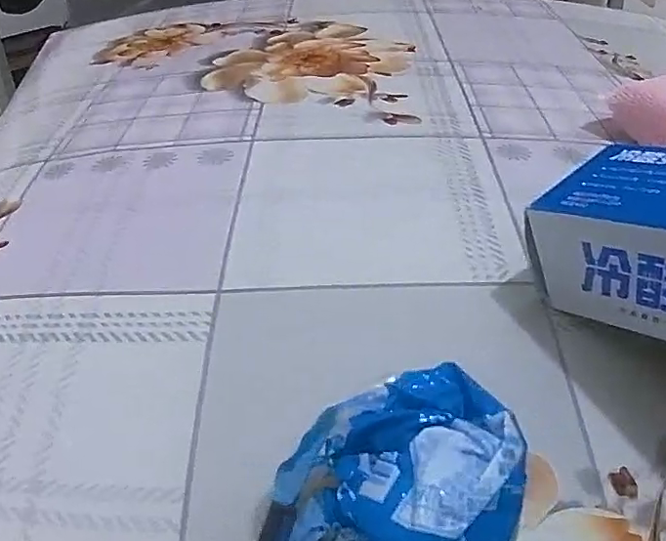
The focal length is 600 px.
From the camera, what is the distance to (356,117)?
0.28 m

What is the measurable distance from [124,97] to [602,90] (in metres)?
0.27

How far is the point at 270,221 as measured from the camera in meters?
0.22

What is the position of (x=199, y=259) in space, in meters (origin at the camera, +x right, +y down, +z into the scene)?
(-0.045, -0.005, 0.201)

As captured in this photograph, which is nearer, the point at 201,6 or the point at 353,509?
the point at 353,509

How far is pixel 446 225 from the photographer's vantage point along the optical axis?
0.21m

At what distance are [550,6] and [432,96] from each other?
225 mm

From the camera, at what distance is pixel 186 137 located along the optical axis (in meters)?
0.27

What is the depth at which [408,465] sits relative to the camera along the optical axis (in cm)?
9.2

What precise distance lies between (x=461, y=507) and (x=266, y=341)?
0.308 ft

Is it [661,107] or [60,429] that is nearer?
[60,429]

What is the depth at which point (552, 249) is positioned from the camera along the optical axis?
0.16 meters

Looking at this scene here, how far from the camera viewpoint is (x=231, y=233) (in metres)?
0.21

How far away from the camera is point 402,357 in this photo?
6.46 inches

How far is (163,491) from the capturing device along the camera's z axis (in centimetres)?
13.5

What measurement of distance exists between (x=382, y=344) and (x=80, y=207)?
0.14 m

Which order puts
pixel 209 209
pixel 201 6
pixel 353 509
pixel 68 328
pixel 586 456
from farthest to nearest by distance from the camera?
pixel 201 6 > pixel 209 209 > pixel 68 328 > pixel 586 456 > pixel 353 509

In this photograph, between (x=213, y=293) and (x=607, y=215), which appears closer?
(x=607, y=215)

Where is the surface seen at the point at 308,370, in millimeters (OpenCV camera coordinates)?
(-7, 27, 162)

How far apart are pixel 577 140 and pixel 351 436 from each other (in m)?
0.21

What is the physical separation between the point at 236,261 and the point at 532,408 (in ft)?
0.35

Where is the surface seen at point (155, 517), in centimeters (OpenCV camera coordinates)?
(-4.3, 5.7, 12.9)

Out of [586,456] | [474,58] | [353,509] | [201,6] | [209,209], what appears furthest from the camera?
[201,6]
